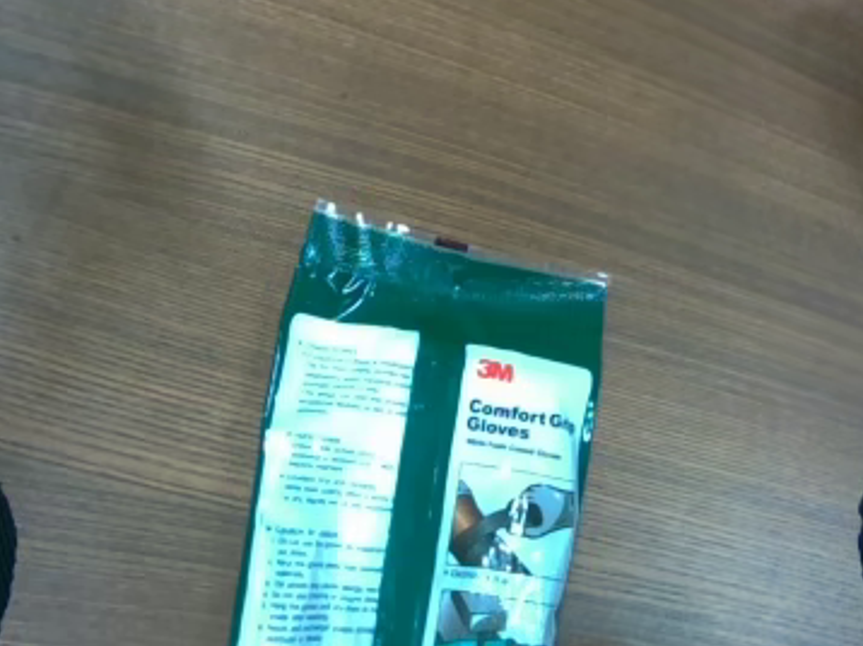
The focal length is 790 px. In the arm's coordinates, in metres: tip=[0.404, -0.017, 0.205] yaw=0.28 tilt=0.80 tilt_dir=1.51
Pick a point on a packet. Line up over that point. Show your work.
Packet: pixel (439, 341)
Spot straight below the gripper: (266, 478)
Gap right in the picture: about 0.065 m
Gap up in the picture: about 0.054 m
Picture right, in the arm's axes = (cos(yaw), sin(yaw)) = (cos(0.28), sin(0.28)) = (0.961, 0.276)
Picture up, in the arm's axes = (-sin(yaw), cos(yaw)) = (-0.276, 0.961)
Move = gap right * picture right + gap up * picture up = 0.065 * (0.961, 0.276) + 0.054 * (-0.276, 0.961) = (0.048, 0.070) m
Goal = tip + move = (0.404, -0.017) + (0.048, 0.070) = (0.452, 0.053) m
Distance to move = sqrt(0.048^2 + 0.070^2) = 0.085 m
Lined up to begin with (within 0.02 m)? 0.085 >= 0.02, so no
